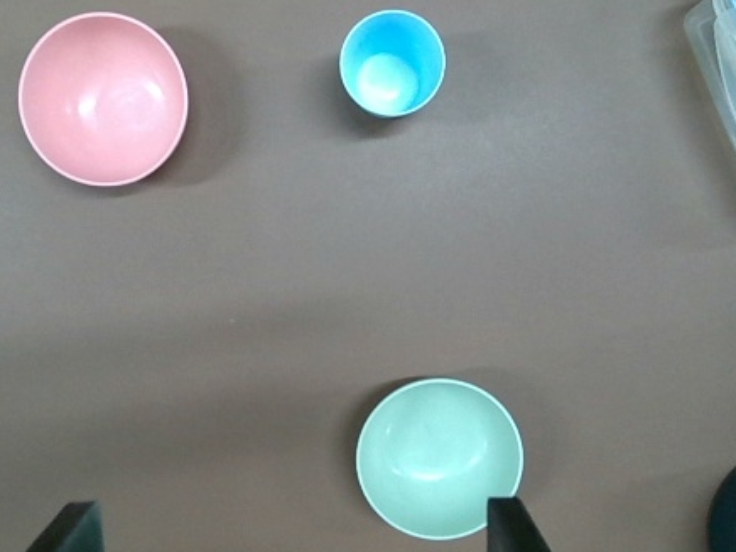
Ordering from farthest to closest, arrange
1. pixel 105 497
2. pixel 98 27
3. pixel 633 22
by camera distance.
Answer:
1. pixel 105 497
2. pixel 633 22
3. pixel 98 27

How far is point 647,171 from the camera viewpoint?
56.2 cm

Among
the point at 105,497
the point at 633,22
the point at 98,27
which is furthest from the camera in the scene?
the point at 105,497

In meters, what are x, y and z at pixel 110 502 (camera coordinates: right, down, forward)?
(-0.236, 0.207, 0.587)

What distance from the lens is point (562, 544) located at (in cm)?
59.8

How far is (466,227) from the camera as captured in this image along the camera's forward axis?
0.566 metres

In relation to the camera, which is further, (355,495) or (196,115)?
(355,495)

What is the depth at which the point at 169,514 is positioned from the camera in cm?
58.9

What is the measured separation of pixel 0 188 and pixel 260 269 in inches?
9.43

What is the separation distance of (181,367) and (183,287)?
71 millimetres

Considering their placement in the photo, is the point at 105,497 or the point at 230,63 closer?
the point at 230,63

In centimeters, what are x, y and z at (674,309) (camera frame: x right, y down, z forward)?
(26.5, 2.9, 57.5)

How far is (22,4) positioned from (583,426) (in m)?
0.609

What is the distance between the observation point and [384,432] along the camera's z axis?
0.574 metres

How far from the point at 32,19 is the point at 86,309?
25.4cm

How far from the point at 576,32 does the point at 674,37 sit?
0.268 feet

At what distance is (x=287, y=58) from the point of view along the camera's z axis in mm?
548

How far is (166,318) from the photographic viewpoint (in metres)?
0.570

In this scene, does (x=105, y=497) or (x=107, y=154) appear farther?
(x=105, y=497)

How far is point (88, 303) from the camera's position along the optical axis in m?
0.568

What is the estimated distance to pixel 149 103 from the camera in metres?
0.544

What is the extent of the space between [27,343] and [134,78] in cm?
25.3

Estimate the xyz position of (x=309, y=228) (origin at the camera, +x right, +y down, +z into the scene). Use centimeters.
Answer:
(-5.1, -4.1, 56.4)
